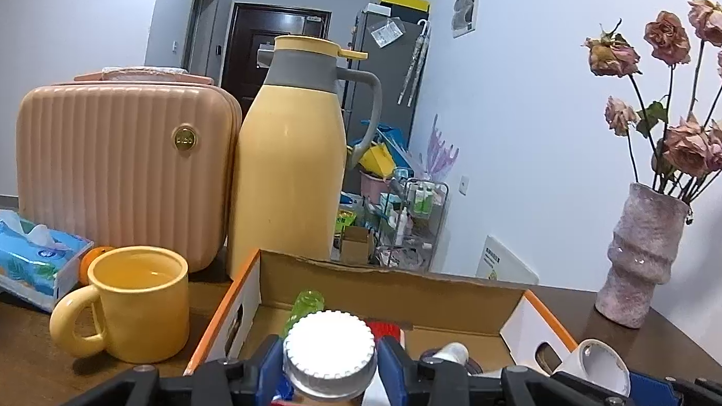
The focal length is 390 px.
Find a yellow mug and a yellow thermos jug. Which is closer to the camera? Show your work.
Yellow mug: at (139, 311), depth ≈ 28.9 cm
Yellow thermos jug: at (292, 174), depth ≈ 43.1 cm
Compare the depths: 28.9 < 43.1
Closer to the camera: yellow mug
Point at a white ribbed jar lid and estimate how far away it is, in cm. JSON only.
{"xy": [330, 352], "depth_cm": 14.3}
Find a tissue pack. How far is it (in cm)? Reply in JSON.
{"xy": [30, 257], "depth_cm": 31.5}
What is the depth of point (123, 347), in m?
0.298
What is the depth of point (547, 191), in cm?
115.8
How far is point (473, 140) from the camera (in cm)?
177.8
